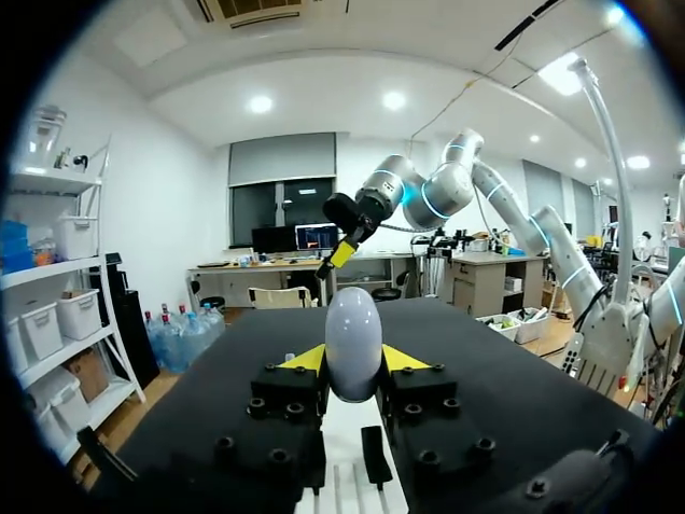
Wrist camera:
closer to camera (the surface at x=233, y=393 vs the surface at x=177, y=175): surface at x=233, y=393
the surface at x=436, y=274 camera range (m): 2.34
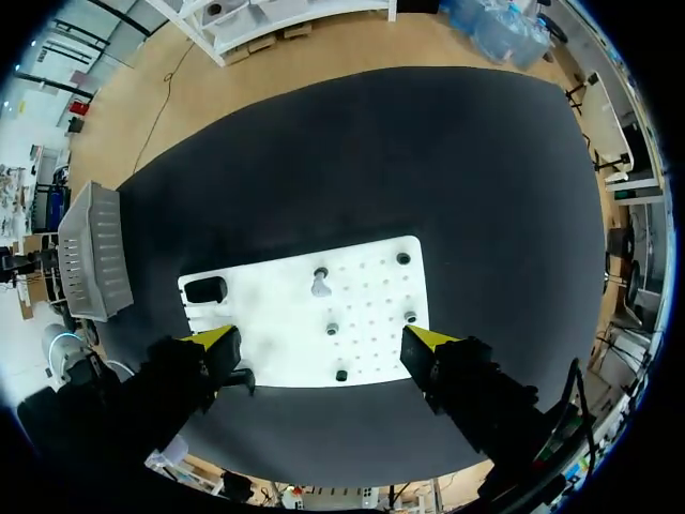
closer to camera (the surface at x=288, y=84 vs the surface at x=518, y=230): surface at x=518, y=230
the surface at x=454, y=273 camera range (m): 0.21
